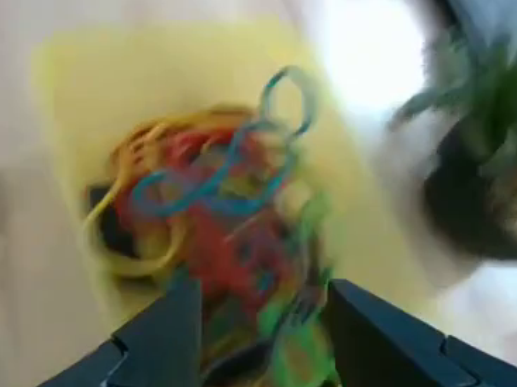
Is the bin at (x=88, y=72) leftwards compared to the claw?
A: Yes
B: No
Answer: A
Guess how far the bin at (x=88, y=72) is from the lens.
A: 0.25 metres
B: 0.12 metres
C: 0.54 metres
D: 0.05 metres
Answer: A
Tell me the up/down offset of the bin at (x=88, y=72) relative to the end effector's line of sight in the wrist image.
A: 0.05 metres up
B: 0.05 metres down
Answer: A
